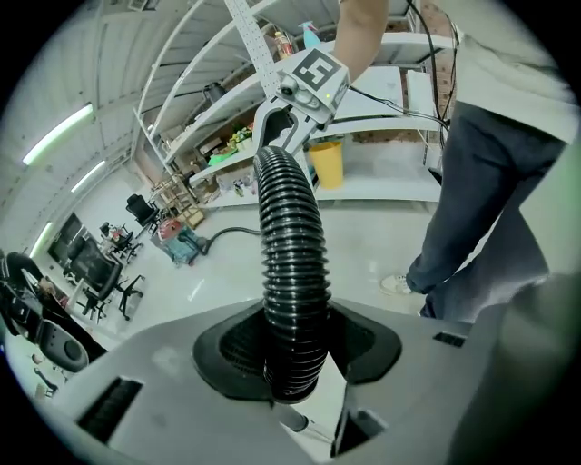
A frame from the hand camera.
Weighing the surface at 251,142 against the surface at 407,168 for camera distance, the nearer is the surface at 407,168.
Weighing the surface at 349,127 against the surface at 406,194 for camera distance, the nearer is the surface at 349,127.
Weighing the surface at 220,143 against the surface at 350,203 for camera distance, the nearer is the surface at 350,203.
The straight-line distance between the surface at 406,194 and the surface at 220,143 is two hundred nine centimetres.
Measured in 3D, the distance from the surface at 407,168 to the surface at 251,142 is one hundred thirty-four centimetres.
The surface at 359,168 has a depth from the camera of one hundred five centimetres.
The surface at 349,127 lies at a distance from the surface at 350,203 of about fifty-nine centimetres.
